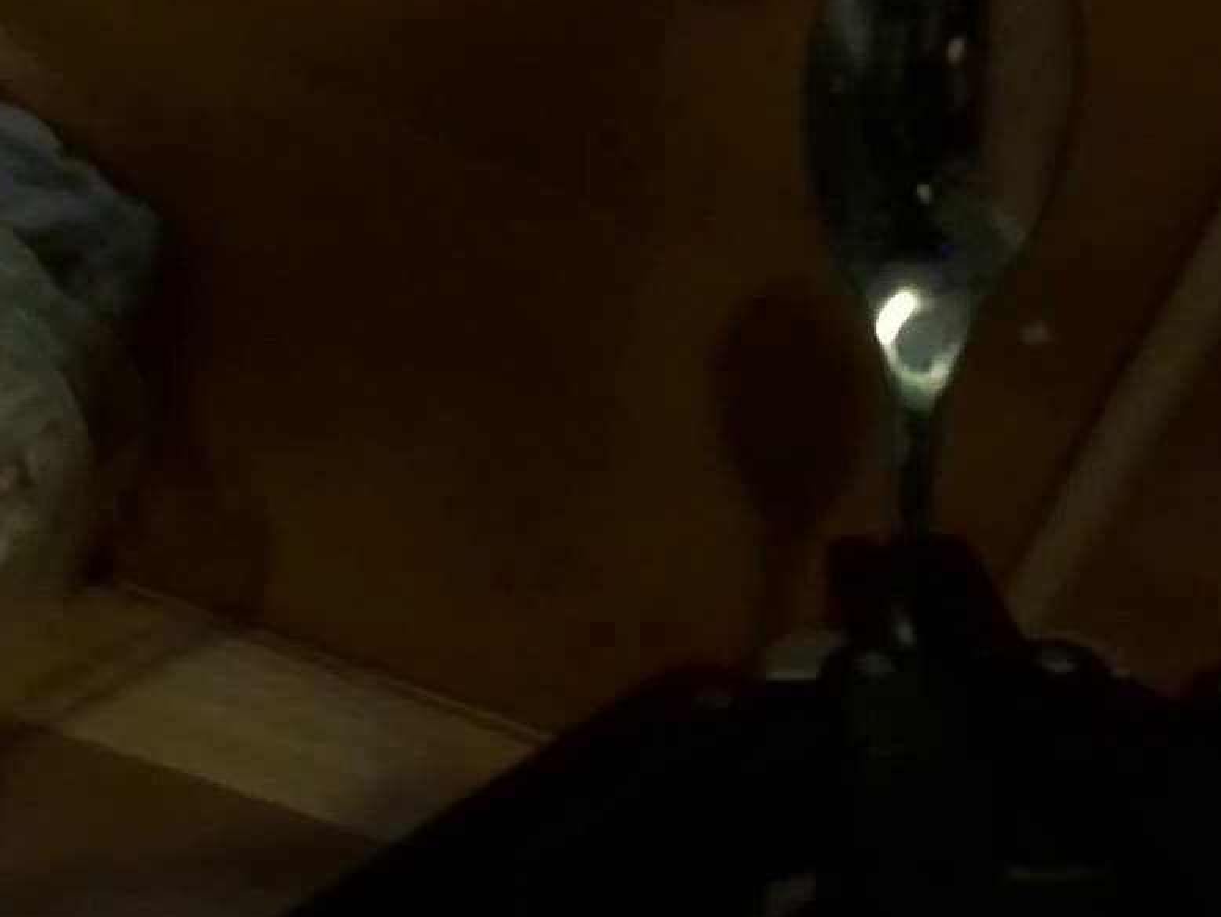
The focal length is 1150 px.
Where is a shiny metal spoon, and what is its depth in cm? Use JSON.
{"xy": [937, 79], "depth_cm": 12.9}
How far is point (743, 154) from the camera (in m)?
0.21
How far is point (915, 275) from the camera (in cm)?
13.9
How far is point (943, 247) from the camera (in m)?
0.14
